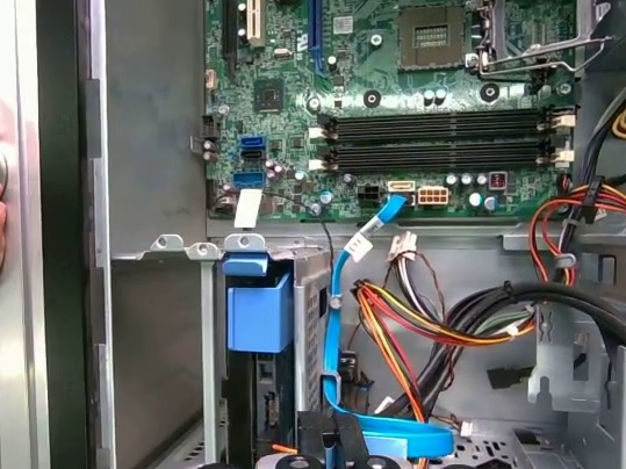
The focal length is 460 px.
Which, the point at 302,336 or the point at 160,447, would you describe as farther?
the point at 160,447

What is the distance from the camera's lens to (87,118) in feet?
0.61

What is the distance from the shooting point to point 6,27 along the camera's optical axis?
0.39 m

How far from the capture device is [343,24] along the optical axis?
1.056ft

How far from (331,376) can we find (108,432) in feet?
0.38

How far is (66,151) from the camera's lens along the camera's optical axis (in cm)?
18.2

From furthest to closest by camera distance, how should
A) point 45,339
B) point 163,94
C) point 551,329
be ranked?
point 163,94 → point 551,329 → point 45,339

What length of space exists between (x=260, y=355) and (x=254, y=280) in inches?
1.26

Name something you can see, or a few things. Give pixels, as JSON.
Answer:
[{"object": "blue data cable", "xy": [332, 322]}]

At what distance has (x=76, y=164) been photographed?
182 mm

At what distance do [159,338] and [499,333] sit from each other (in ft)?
0.65

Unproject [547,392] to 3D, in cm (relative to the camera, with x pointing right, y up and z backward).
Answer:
(13.4, -9.1, -26.0)

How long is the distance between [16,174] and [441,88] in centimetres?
35.2

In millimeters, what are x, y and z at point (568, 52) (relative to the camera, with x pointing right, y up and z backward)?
(153, 109, -284)

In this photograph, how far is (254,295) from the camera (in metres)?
0.18

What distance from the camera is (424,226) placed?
1.050 feet

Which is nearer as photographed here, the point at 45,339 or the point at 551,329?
the point at 45,339

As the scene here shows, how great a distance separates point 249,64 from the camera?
0.33 meters
